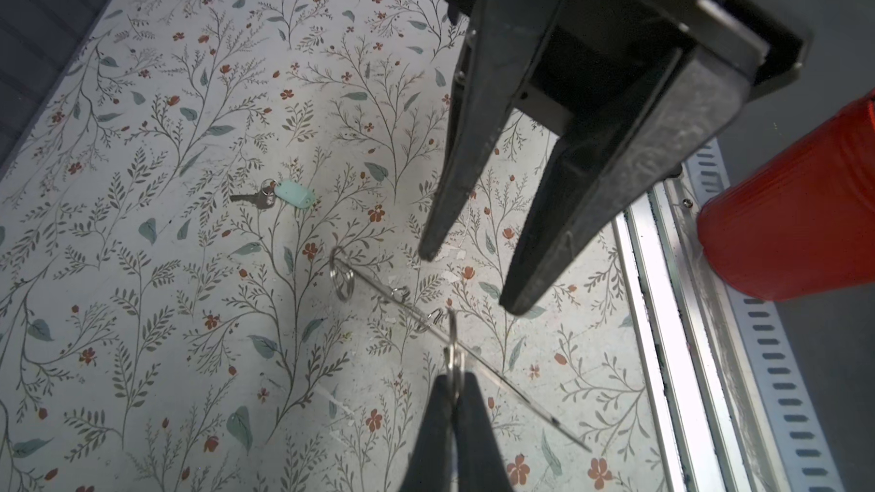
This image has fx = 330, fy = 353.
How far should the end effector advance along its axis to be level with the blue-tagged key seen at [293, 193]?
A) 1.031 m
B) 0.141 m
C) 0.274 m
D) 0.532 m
C
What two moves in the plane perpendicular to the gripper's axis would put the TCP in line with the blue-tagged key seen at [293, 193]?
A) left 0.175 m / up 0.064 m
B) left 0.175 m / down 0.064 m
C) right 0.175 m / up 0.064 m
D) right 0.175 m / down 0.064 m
B
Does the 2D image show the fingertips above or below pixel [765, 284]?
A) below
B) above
A
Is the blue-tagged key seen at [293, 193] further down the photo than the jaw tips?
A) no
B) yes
A
